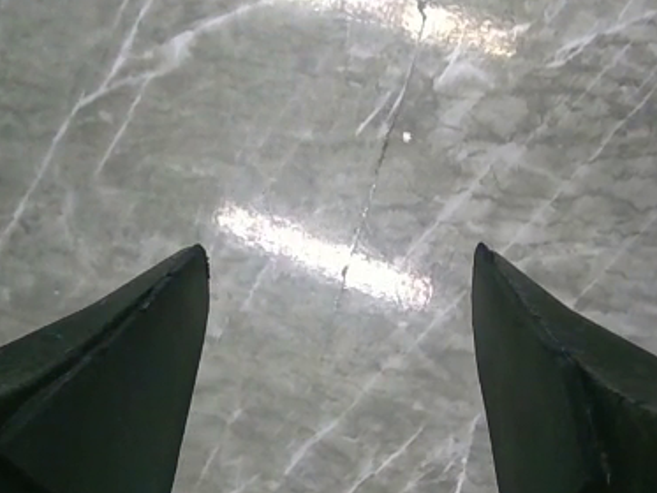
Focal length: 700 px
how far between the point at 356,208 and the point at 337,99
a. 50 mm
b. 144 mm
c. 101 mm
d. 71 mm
a
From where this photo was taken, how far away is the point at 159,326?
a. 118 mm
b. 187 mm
a
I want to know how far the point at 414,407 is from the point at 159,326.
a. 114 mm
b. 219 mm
b
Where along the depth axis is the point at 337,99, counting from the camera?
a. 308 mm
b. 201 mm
a
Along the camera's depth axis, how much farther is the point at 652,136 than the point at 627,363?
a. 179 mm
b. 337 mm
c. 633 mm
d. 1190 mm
a
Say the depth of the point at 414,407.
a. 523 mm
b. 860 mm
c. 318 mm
c
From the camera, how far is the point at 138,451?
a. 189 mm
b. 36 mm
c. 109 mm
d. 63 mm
c
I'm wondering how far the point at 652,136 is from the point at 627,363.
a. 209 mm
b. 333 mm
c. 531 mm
a
